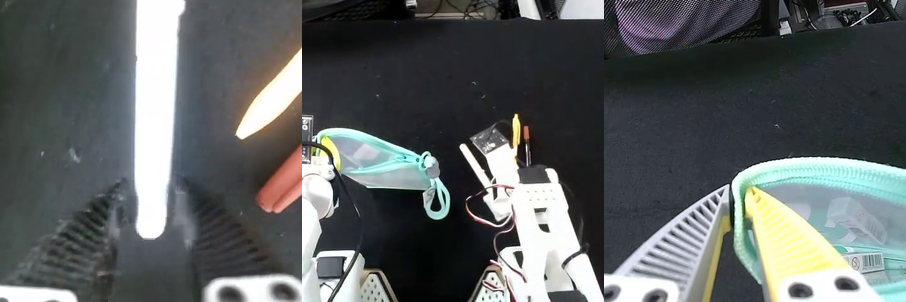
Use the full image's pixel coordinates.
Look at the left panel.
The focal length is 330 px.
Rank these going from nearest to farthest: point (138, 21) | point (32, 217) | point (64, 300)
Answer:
point (64, 300)
point (138, 21)
point (32, 217)

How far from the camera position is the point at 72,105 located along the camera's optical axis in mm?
133

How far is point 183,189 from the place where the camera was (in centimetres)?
12.0

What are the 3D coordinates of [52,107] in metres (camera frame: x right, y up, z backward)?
(-0.040, 0.018, -0.134)

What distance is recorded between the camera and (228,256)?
3.55 inches

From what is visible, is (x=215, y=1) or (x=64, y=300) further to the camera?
(x=215, y=1)

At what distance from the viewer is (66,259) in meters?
0.090

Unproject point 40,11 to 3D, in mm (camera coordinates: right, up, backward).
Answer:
(-40, 51, -119)

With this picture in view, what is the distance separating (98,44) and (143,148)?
4.3 centimetres

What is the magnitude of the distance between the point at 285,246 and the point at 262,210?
2.4cm

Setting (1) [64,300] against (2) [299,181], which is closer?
(1) [64,300]

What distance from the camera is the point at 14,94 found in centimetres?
13.2

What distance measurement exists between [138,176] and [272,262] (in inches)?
2.35

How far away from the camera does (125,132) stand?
0.137 meters

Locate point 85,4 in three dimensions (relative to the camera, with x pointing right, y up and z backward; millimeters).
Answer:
(-24, 53, -118)

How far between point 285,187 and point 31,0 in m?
0.122

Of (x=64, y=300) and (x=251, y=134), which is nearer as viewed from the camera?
(x=64, y=300)

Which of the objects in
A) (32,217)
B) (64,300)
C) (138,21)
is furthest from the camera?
(32,217)

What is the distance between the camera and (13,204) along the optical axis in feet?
0.499

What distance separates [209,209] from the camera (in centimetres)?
10.8

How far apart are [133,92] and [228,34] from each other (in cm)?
4.2

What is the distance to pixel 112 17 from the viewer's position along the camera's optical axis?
119 millimetres

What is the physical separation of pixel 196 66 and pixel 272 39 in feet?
0.097
